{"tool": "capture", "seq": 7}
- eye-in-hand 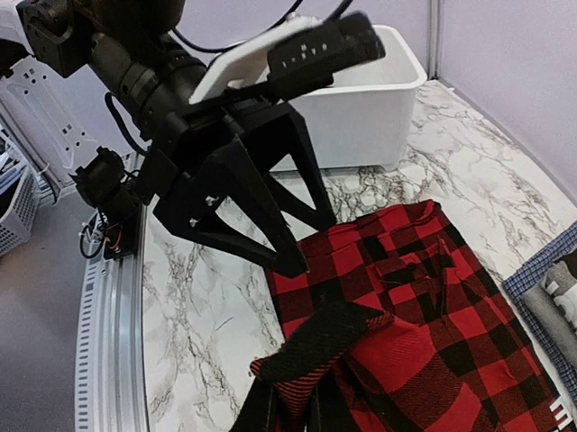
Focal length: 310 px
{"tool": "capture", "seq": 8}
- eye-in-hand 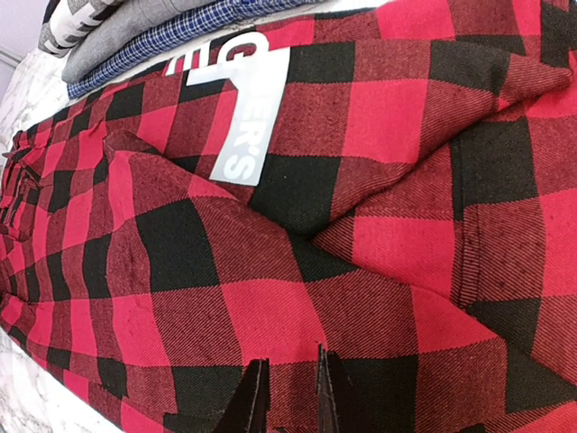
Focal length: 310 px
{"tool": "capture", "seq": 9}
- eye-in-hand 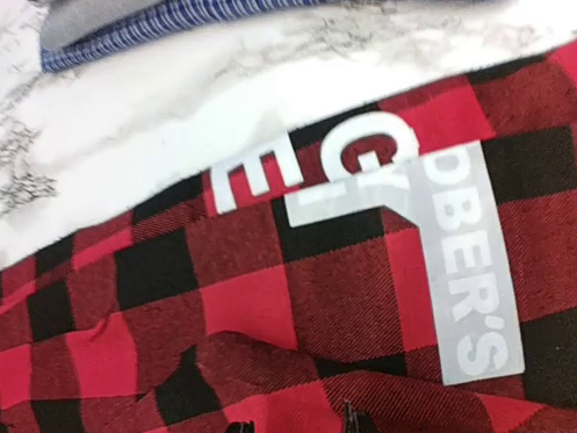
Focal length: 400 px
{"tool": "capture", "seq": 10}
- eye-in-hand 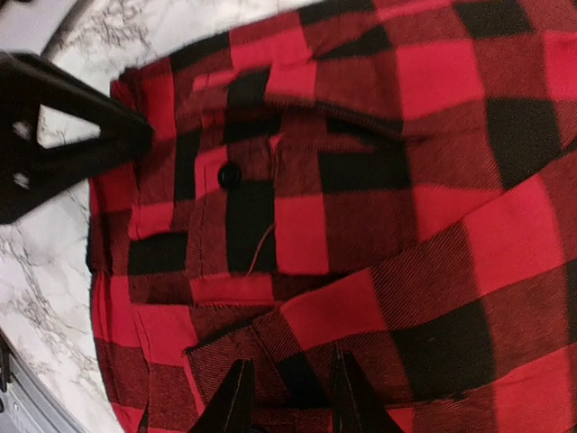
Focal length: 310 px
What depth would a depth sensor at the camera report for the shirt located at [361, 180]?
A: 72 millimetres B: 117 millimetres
B
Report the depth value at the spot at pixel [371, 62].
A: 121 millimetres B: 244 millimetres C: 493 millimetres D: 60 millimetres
A
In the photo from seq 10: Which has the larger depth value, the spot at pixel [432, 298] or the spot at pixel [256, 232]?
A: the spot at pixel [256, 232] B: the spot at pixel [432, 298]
A
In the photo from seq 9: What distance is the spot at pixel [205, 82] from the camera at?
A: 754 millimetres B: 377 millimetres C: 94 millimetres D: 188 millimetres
D
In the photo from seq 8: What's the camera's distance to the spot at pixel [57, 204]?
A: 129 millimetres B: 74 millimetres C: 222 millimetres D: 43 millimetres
C
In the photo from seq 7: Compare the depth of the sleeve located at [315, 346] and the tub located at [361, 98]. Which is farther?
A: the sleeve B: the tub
B
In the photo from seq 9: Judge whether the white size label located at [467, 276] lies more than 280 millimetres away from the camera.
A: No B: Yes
A
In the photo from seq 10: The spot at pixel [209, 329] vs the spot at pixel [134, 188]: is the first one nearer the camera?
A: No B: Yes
B
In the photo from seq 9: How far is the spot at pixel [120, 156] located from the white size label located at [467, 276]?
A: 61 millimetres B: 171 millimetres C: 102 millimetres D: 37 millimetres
B
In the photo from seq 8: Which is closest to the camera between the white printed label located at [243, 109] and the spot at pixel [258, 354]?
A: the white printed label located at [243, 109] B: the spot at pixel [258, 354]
B
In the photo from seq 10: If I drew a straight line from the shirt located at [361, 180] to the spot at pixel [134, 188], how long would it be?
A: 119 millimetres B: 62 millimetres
A
